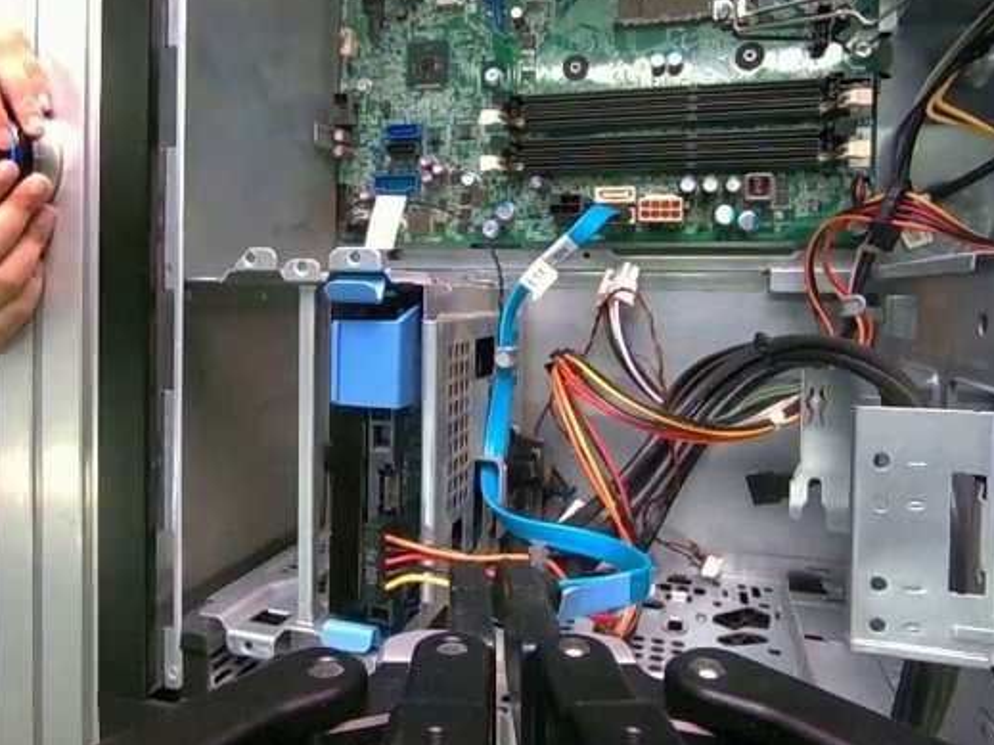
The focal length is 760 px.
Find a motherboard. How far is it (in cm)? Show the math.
Position in the image: (625, 20)
Opposite edges: (339, 40), (880, 40)
Size in pixels = 880 - 339 = 541 px
True size ≈ 24.6 cm
Distance from the camera = focal length · true size / size in pixels = 760 · 24.6 / 541 = 34.6 cm
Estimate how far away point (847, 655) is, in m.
0.27
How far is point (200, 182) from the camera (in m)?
0.29
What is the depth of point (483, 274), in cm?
37.4
